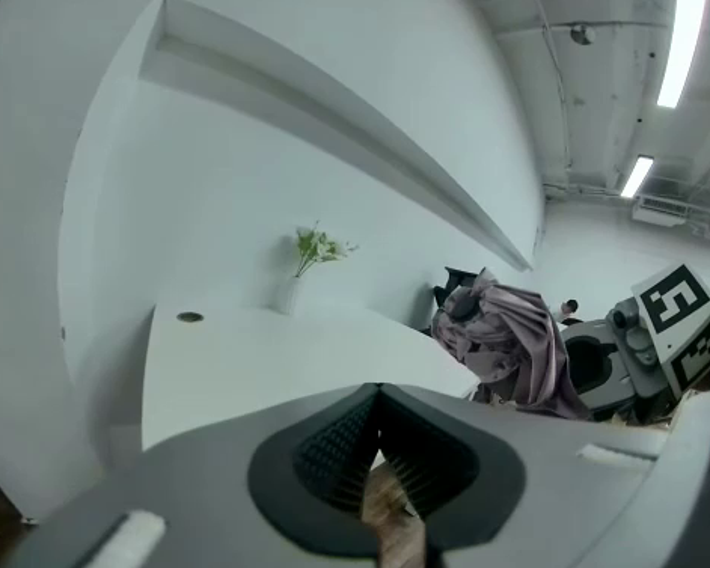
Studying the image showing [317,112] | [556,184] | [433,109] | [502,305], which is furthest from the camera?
[556,184]

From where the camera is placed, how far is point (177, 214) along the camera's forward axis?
50.5 centimetres

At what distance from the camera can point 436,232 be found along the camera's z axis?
4.290 feet

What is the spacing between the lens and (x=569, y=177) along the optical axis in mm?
2634

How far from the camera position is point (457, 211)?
4.716 ft

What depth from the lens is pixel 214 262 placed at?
604mm

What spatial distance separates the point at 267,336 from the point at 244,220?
1.128ft

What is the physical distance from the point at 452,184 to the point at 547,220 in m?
4.221

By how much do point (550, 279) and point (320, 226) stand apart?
15.539 ft

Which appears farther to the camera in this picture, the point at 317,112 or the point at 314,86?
the point at 317,112

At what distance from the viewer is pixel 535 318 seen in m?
0.117

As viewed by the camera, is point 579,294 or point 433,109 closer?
point 433,109

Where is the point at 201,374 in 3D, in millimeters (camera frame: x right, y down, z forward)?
(-259, 153, 337)

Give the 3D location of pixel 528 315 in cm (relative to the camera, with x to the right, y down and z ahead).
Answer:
(11.0, 2.2, 12.1)

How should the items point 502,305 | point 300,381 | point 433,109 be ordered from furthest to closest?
point 433,109, point 300,381, point 502,305

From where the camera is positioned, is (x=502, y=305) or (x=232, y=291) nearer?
(x=502, y=305)

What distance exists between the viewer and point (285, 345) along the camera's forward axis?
520 mm

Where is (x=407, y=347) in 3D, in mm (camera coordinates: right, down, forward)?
(157, 194, 666)

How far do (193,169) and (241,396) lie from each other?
56.4 cm

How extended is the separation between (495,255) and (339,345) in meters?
2.327

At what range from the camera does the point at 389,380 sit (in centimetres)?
46.5

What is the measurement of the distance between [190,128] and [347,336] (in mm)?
721

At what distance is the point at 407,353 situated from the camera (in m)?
0.620
